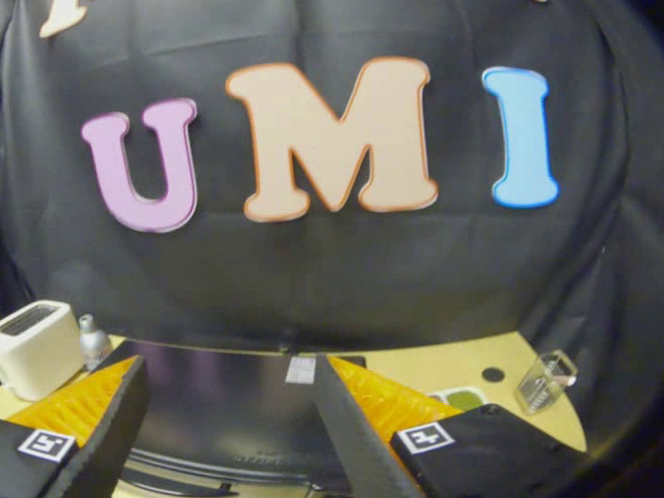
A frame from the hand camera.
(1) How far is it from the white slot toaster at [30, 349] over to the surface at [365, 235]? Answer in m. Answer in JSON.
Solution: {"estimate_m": 0.65}
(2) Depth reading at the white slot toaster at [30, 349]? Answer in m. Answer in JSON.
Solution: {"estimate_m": 0.36}
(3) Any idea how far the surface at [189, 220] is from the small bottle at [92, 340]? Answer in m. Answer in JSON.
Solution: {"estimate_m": 0.33}
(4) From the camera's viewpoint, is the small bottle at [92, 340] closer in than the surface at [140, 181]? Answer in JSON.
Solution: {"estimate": true}
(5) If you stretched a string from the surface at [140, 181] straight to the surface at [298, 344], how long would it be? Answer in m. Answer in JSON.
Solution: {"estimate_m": 0.53}
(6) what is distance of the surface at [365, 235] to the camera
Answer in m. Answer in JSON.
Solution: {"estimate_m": 0.62}
